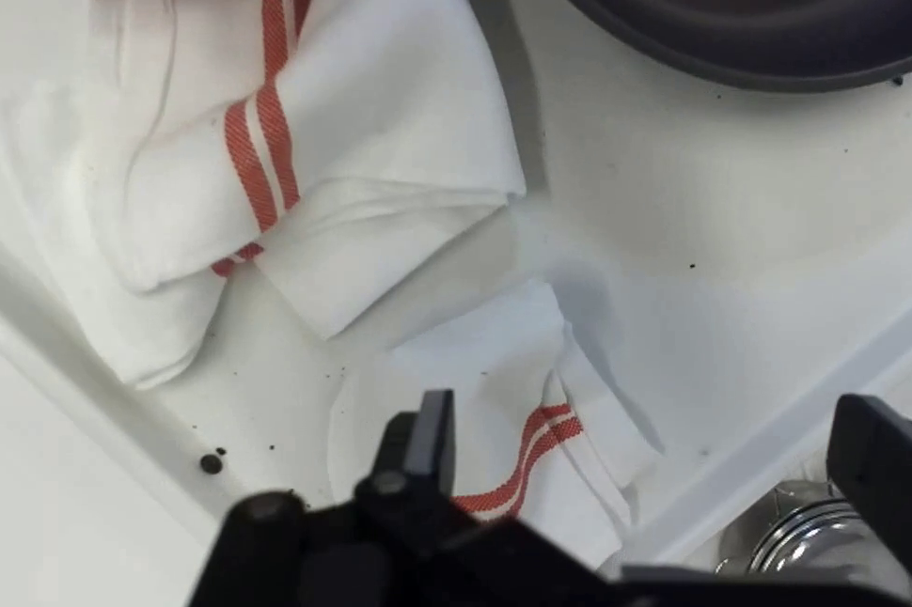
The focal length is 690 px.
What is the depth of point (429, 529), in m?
0.103
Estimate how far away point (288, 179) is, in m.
0.281
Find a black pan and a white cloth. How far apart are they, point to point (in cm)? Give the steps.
Black pan: pixel (775, 45), depth: about 32.0 cm
White cloth: pixel (257, 114), depth: about 26.2 cm
Offset across the image: about 22.5 cm
Depth offset = 32.0 - 26.2 = 5.8 cm
Total distance = sqrt(offset across the image^2 + depth offset^2) = sqrt(22.5^2 + 5.8^2) = 23.2 cm
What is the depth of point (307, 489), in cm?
34.9
